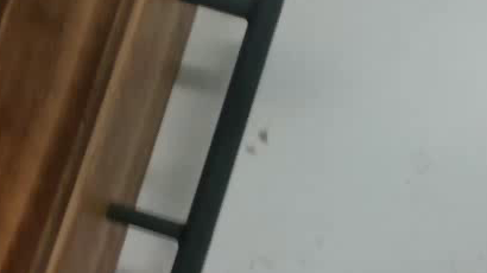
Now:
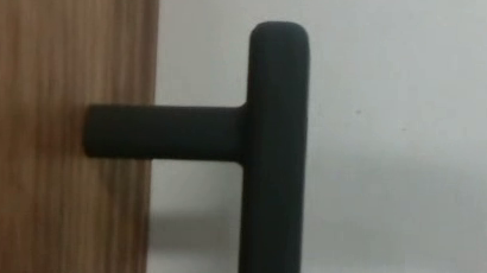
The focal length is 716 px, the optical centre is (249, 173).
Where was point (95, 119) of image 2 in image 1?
out of view
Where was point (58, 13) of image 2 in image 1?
out of view
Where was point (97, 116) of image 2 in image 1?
out of view
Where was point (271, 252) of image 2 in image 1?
[253, 56]
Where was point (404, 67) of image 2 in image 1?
[332, 22]
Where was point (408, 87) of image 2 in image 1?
[331, 33]
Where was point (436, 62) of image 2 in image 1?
[348, 24]
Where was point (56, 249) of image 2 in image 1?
[160, 28]
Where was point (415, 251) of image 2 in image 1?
[315, 115]
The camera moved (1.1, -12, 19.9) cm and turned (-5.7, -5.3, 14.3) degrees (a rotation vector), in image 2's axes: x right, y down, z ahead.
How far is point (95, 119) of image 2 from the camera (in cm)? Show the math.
In image 1: out of view, so can't triangulate
Depth ≈ 18.1 cm
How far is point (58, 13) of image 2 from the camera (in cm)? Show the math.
In image 1: out of view, so can't triangulate
Depth ≈ 16.4 cm
